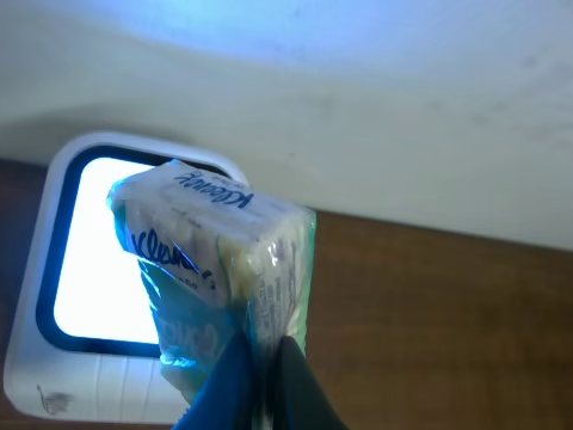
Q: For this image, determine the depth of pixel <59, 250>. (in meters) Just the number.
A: 0.148
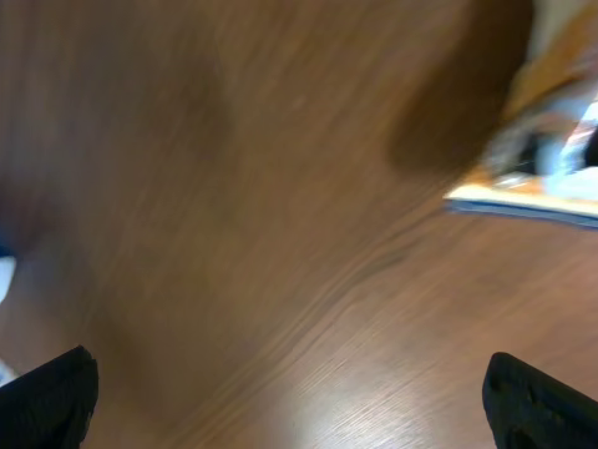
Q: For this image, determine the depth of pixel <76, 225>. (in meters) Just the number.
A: 0.360
